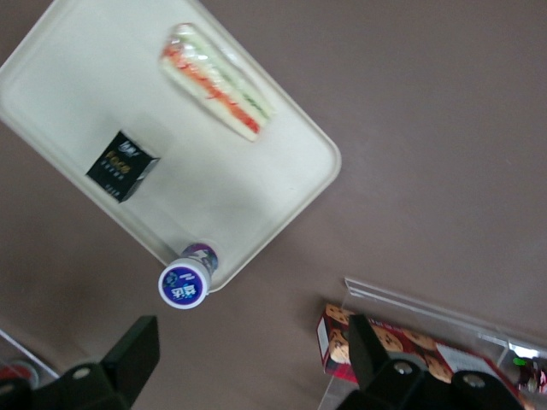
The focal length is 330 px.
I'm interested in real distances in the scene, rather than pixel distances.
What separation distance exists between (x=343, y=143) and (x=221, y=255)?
217 mm

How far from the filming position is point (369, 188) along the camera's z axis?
427mm

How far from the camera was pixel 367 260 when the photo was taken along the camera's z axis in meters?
0.444

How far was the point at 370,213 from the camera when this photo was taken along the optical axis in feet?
1.421

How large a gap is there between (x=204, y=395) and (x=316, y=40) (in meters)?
0.510

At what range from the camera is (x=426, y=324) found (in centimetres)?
45.8

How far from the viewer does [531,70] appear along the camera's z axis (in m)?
0.401

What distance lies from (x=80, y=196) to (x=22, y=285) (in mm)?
156

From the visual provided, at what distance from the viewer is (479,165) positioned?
42.1 cm

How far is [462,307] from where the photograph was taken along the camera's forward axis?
0.455 m

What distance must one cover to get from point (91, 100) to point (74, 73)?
3.6 centimetres

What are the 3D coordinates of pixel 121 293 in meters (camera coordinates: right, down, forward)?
(-0.215, 0.122, 0.453)

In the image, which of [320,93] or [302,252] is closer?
[320,93]

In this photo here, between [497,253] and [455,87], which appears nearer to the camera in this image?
[455,87]

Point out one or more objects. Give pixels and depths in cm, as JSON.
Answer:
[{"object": "tray", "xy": [214, 188], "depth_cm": 42.7}, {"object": "blue-lidded cup", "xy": [184, 284], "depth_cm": 36.0}]

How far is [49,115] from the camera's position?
413 millimetres

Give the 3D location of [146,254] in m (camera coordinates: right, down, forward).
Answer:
(-0.177, 0.066, 0.443)

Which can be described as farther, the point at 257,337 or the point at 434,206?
the point at 257,337
